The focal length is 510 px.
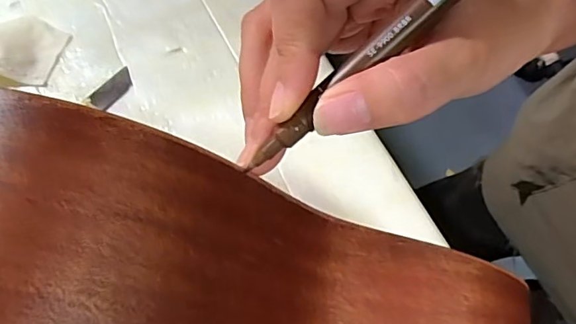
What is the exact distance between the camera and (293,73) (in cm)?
15.5

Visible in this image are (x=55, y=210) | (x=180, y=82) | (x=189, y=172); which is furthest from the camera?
(x=180, y=82)

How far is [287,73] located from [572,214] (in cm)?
43.6

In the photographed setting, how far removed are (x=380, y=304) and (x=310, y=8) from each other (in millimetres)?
108

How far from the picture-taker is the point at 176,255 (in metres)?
0.143

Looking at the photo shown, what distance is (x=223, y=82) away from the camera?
39.7 centimetres

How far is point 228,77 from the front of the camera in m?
0.399

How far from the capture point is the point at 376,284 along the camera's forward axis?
19.1 centimetres

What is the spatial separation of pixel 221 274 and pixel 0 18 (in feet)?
1.227

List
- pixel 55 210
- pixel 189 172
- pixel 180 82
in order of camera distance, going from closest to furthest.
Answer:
pixel 55 210 → pixel 189 172 → pixel 180 82

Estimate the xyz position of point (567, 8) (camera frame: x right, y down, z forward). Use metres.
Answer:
(0.109, -0.060, 0.200)

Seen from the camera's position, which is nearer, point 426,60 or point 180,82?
point 426,60

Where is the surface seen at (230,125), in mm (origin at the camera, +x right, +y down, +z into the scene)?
(-43, -27, 378)

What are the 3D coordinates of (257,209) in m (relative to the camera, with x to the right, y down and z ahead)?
(-0.010, 0.016, 0.169)

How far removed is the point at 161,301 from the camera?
138mm

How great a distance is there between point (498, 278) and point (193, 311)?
0.121 m

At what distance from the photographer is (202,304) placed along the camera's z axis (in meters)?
0.146

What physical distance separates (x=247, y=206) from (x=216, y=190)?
14 millimetres

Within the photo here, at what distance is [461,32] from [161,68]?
11.40 inches

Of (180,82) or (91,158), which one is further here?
(180,82)

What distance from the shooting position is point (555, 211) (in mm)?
503

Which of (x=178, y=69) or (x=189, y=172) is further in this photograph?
(x=178, y=69)

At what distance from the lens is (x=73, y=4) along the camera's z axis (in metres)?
0.426
